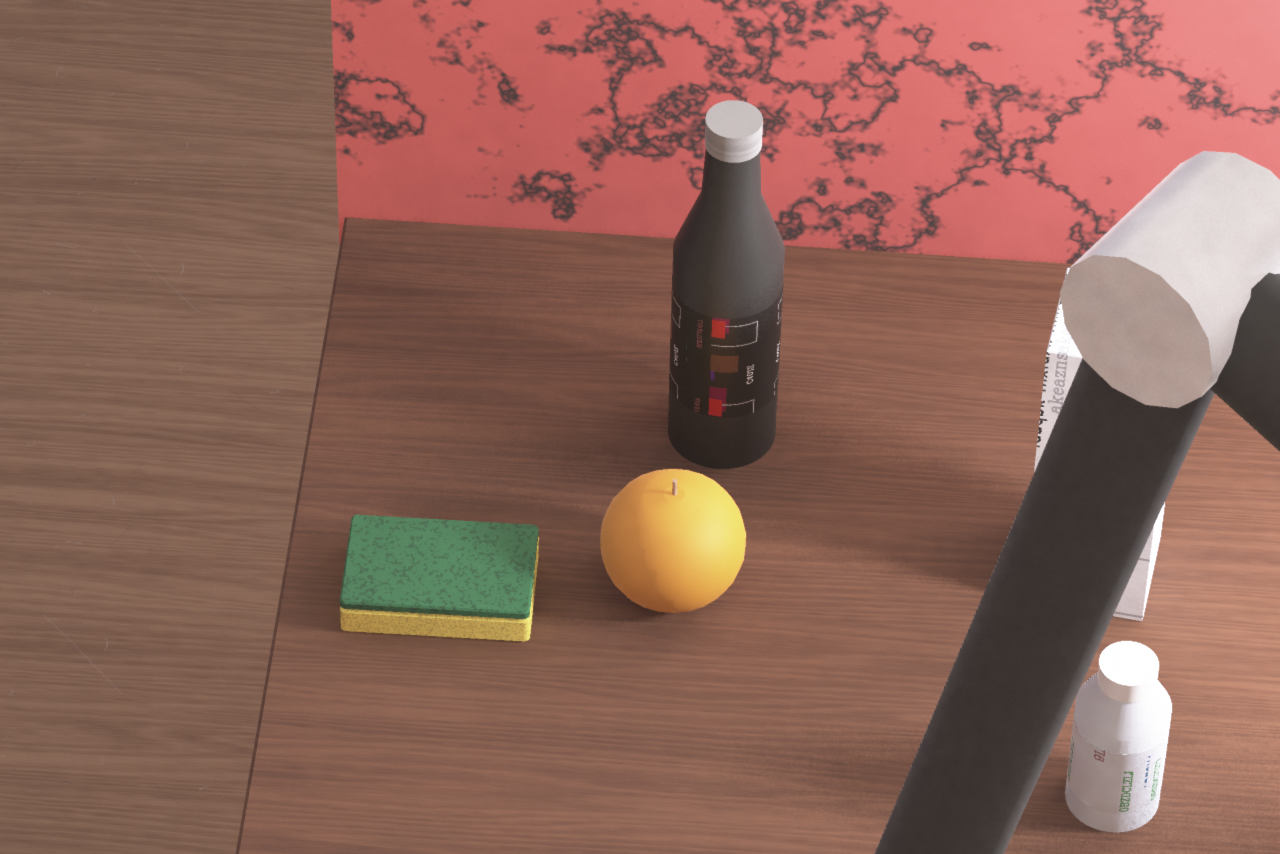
Query: In the actual world, the sponge seen at column 439, row 578 is how far from the spot at column 728, row 125?
Result: about 0.29m
Query: What's the camera depth reading for the bottle seen at column 726, row 303?
Result: about 2.70m
Query: From where the camera stands, is the sponge seen at column 439, row 578 or the spot at column 54, row 494 closer?
Result: the sponge seen at column 439, row 578
